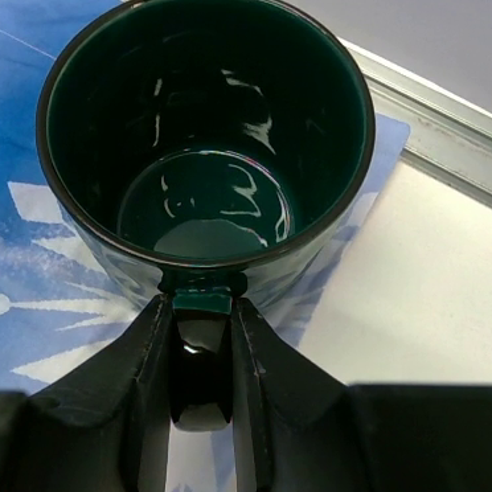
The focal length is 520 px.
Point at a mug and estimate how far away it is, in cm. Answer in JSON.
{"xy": [206, 117], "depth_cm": 18.5}
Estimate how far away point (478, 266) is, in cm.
21.0
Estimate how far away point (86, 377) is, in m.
0.087
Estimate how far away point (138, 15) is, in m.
0.150
